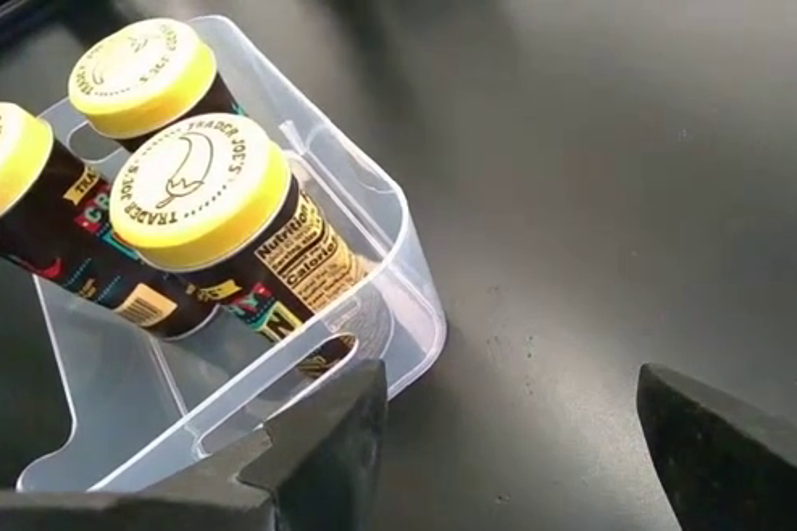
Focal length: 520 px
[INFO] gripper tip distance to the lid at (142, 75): 16.8 cm
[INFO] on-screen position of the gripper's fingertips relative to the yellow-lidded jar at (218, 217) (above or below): below
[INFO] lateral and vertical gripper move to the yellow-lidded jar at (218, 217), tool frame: left 7.7 cm; up 2.6 cm
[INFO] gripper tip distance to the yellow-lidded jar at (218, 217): 9.1 cm
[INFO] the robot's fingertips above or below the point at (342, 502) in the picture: above
